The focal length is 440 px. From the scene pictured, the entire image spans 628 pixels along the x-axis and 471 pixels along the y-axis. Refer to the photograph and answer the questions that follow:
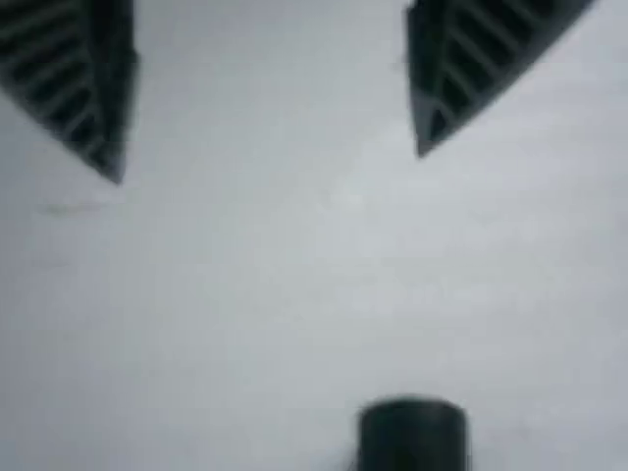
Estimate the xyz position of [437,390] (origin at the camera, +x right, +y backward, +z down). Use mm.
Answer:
(68, -235, 85)

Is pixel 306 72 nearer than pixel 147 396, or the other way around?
pixel 306 72

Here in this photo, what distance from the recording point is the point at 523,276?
0.199m

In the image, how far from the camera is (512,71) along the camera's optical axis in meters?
0.064

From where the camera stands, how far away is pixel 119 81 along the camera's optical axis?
8.3 centimetres

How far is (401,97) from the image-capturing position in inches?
6.48

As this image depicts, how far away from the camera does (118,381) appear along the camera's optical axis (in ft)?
0.808

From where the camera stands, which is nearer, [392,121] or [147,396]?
[392,121]

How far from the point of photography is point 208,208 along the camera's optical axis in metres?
0.191

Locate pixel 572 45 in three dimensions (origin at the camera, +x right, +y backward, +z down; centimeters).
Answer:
(9.1, -15.3, -6.3)

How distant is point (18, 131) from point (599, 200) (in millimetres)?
235

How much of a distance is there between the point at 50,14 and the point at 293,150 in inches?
4.56

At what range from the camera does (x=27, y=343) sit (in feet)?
0.777

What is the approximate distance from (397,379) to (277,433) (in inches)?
3.18

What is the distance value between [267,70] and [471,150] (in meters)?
0.083

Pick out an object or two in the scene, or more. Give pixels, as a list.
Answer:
- dark sleeve (409, 437)

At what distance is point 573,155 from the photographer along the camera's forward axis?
172 mm

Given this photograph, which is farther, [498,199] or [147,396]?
[147,396]
